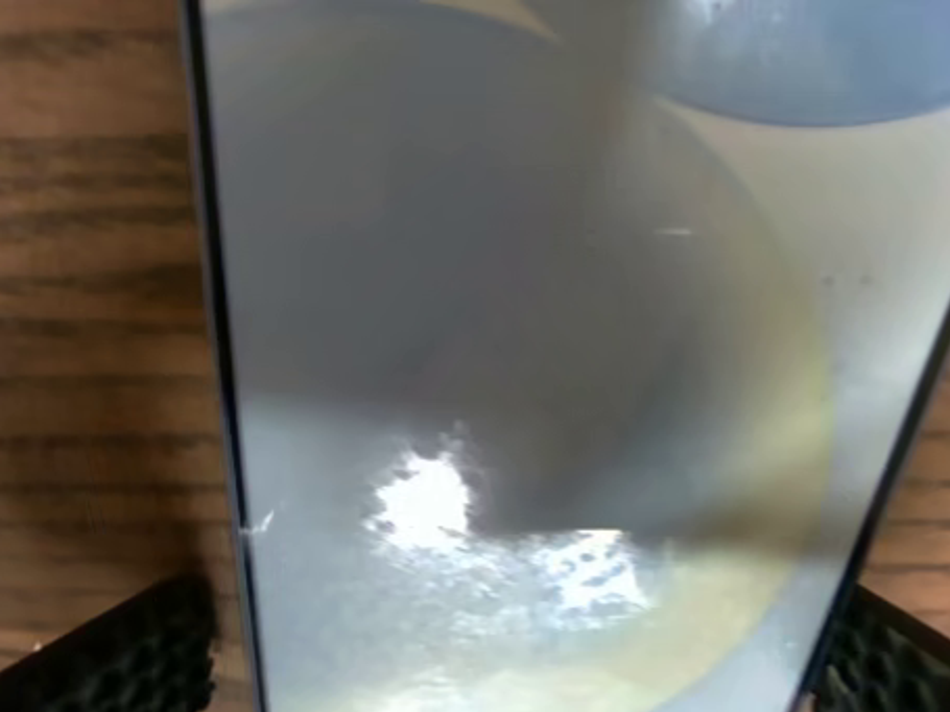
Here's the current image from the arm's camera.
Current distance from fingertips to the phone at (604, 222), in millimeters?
58 mm
